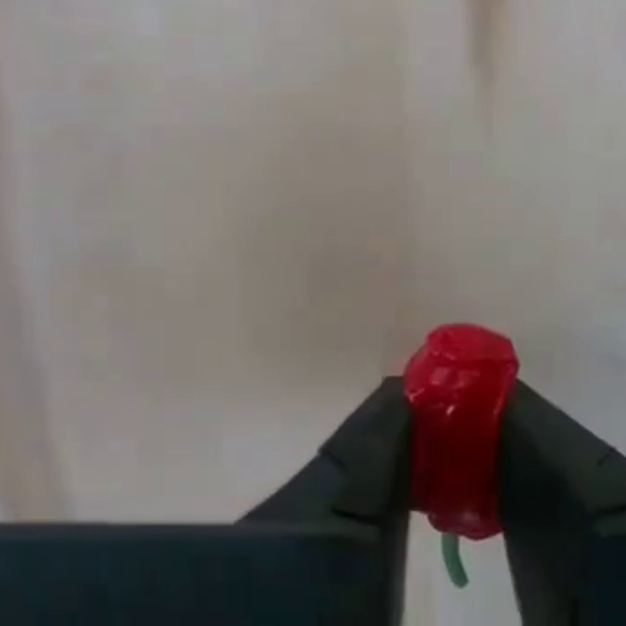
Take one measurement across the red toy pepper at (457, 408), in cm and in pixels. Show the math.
Physical size ≈ 3.4 cm
Edges: (444, 532), (466, 324)
Size in pixels = √((466 - 444)² + (532 - 324)²) = 209 px
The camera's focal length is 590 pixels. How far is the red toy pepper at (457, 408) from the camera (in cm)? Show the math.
Depth = focal length · physical size / size in pixels = 590 · 3.4 / 209 = 9.6 cm
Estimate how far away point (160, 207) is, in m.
0.106
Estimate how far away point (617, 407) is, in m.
0.134
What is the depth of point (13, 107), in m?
0.098
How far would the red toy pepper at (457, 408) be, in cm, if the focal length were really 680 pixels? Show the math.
Depth = focal length · physical size / size in pixels = 680 · 3.4 / 209 = 11.1 cm
